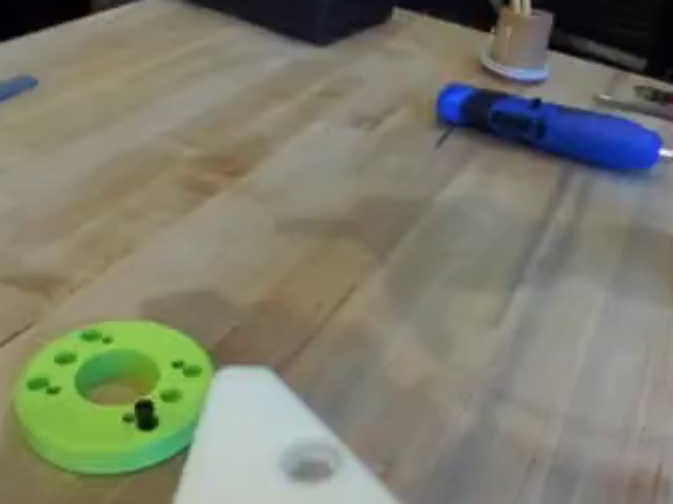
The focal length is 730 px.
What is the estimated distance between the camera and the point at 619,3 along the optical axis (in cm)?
155.9

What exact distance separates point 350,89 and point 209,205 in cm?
26.5

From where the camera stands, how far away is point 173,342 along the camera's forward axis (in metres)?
0.38

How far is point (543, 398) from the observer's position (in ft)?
1.31

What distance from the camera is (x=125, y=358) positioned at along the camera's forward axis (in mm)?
376

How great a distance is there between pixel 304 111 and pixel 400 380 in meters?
0.35

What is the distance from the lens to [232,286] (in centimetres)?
45.7

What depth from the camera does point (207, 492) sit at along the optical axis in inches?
4.19

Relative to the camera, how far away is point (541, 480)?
0.35 metres

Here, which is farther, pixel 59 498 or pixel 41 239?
pixel 41 239

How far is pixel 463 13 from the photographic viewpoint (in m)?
1.82

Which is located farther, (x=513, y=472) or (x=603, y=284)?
(x=603, y=284)

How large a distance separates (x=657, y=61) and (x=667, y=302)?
1.26 metres

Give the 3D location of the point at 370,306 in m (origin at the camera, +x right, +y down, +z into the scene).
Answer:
(0.022, 0.034, 0.452)

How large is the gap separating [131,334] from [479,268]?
0.24m

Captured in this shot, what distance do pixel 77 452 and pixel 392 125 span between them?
0.44 m

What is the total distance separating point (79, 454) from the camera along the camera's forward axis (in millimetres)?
325

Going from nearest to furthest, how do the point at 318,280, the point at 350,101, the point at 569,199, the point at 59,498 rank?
the point at 59,498 → the point at 318,280 → the point at 569,199 → the point at 350,101

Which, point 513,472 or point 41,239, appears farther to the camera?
point 41,239

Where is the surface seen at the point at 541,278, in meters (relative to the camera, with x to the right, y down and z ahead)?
(0.143, 0.018, 0.498)

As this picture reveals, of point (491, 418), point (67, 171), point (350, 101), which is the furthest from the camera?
point (350, 101)

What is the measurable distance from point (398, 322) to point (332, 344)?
0.05 m

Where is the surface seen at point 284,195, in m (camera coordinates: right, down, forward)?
(-0.038, -0.042, 0.553)
